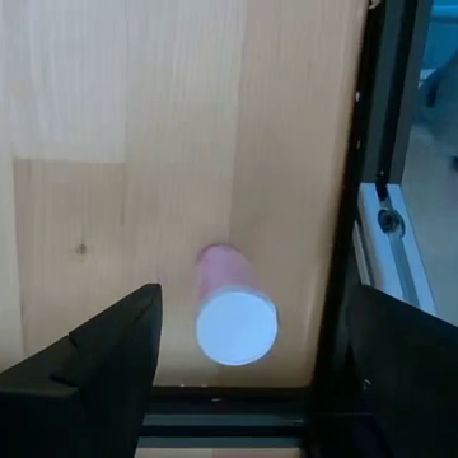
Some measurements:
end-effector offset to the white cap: 0 cm left, then 2 cm down, then 2 cm forward
